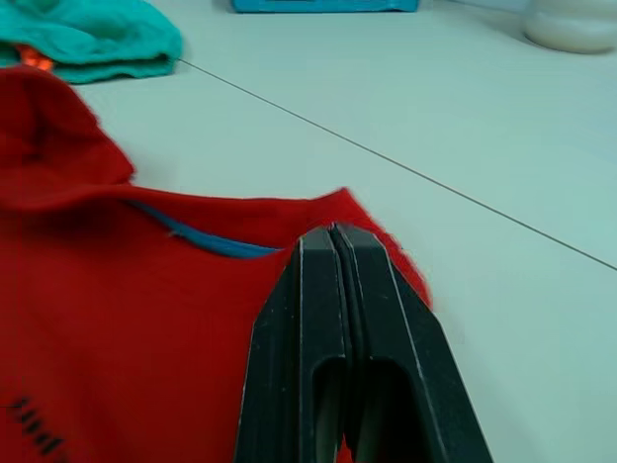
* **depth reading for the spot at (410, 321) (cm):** 6.3
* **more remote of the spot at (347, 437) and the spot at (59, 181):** spot at (59, 181)
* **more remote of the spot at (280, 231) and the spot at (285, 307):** spot at (280, 231)
